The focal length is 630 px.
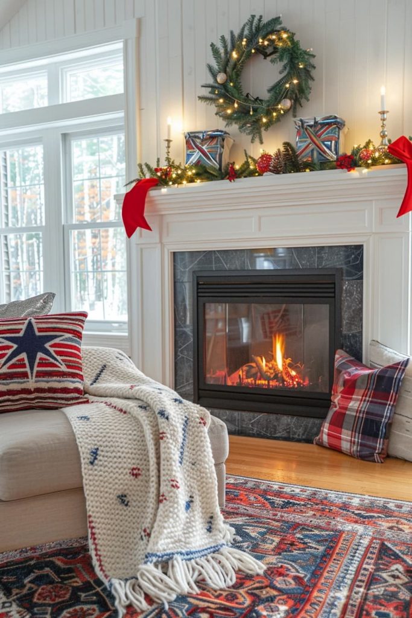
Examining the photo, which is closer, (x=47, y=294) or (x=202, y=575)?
(x=202, y=575)

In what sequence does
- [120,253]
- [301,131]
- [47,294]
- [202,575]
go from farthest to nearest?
[120,253] → [301,131] → [47,294] → [202,575]

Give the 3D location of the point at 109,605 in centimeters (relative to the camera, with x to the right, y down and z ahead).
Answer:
(-27, 83, 176)

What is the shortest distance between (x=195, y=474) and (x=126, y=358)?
75 centimetres

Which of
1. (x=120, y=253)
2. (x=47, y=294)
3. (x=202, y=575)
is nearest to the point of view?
(x=202, y=575)

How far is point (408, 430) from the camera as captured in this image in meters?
3.08

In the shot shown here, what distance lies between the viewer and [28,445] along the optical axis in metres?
1.90

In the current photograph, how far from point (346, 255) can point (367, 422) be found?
912mm

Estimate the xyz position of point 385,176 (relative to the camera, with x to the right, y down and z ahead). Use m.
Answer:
(0.91, -0.68, 3.21)

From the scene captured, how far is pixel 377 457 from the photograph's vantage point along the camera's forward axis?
3.06 m

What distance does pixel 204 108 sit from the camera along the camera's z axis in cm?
388

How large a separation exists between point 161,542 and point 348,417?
161 cm

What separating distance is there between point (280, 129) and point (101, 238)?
154 cm

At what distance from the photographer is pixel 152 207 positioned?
389 centimetres

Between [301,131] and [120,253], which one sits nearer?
[301,131]

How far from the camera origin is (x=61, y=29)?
438 cm

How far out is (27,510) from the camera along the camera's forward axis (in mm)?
1913

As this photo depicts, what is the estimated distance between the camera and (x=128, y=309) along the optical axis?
4.17m

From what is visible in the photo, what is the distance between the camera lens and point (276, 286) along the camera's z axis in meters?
3.64

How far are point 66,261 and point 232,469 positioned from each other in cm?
228

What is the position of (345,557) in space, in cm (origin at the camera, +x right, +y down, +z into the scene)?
(45, 80, 202)

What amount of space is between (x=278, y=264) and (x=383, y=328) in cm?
69
